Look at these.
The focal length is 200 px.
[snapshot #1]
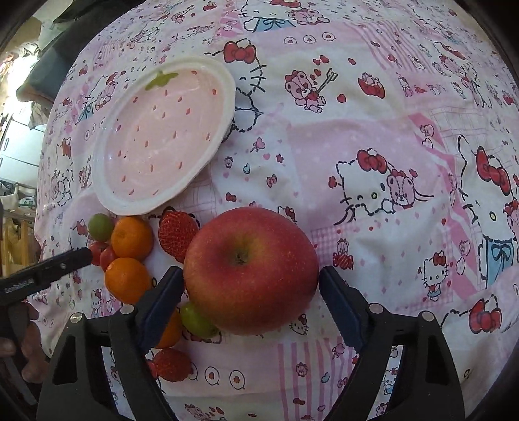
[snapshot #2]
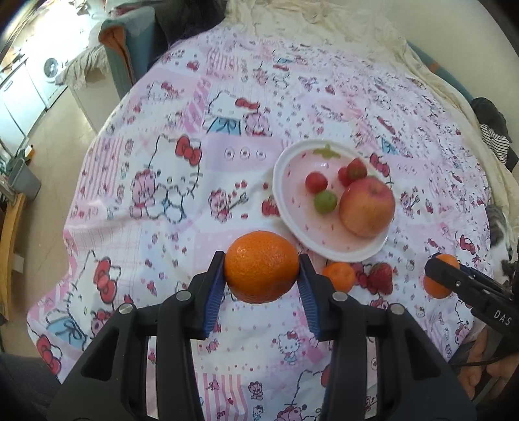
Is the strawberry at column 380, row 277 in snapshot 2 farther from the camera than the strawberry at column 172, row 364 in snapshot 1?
Yes.

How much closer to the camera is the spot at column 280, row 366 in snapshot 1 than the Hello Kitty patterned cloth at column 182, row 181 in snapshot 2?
13.7 cm.

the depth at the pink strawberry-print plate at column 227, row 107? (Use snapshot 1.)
About 15.8 cm.

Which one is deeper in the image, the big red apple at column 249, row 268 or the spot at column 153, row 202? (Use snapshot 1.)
The spot at column 153, row 202.

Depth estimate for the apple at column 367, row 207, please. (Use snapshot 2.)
About 21.9 cm.

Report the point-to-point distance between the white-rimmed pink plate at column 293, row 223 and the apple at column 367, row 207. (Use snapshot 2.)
About 9.4 cm.

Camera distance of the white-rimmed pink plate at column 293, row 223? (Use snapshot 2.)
About 23.9 cm.

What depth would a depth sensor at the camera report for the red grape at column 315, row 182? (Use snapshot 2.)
About 27.0 cm.

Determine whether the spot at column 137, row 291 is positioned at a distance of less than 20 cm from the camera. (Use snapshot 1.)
Yes.

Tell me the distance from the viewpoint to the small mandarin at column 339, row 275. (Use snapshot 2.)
About 20.6 cm.

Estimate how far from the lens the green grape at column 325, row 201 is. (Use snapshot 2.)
About 25.7 cm.

